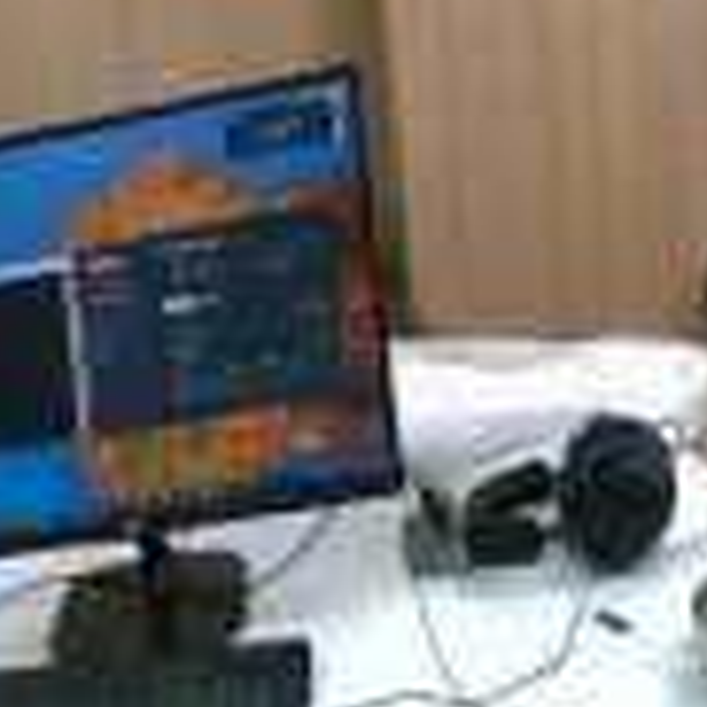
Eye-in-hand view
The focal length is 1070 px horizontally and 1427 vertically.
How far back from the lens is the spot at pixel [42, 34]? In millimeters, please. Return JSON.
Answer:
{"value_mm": 2638}
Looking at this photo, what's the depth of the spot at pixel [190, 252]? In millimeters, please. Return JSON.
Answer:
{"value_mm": 1065}
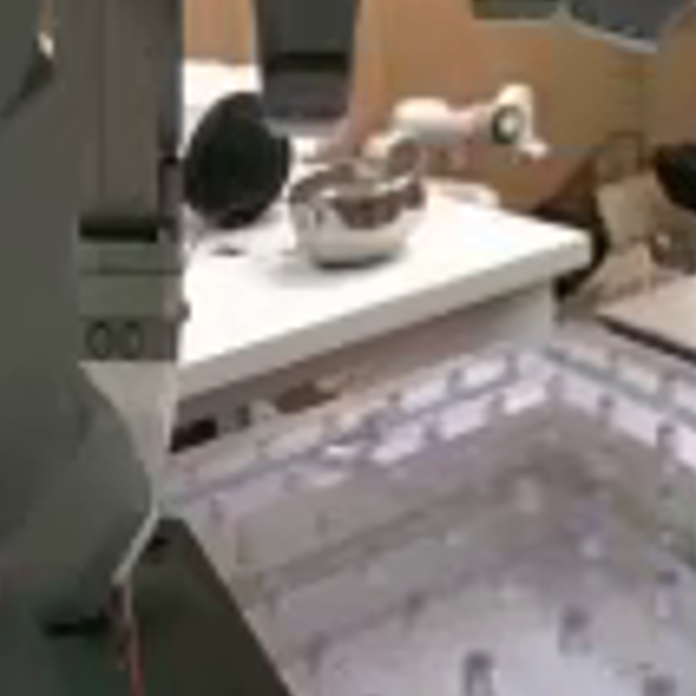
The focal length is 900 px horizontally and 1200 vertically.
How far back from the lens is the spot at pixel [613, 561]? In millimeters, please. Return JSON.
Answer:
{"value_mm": 237}
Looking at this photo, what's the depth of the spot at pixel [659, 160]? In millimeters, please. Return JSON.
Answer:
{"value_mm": 2562}
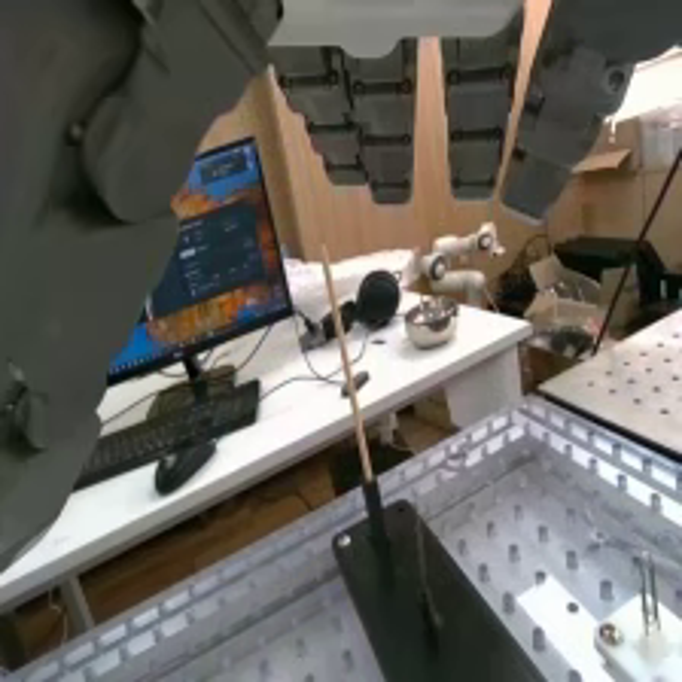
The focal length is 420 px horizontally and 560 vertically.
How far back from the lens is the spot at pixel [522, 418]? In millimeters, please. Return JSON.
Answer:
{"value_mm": 391}
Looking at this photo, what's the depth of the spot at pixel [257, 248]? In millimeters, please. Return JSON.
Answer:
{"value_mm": 966}
